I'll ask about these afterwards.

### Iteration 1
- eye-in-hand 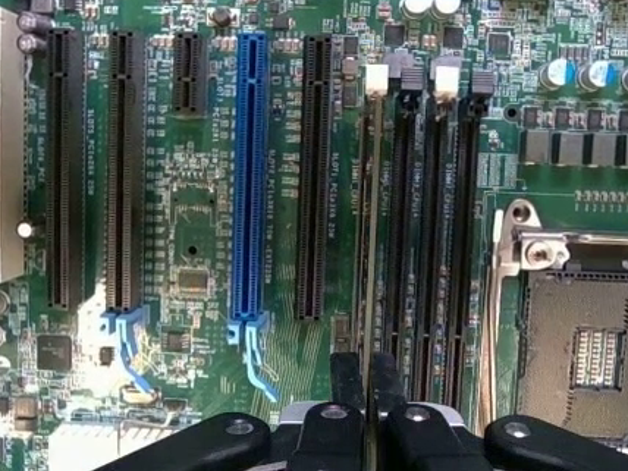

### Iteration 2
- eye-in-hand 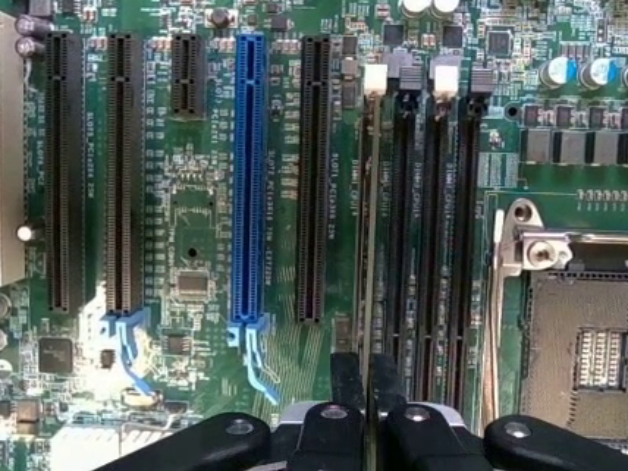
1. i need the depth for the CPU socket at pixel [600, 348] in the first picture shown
Roughly 19.0 centimetres.
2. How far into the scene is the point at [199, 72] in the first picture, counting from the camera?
Roughly 18.0 centimetres.
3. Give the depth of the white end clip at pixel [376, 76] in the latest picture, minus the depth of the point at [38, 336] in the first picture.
-3.2 centimetres.
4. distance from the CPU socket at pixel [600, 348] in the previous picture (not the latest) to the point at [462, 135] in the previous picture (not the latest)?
Roughly 8.4 centimetres.
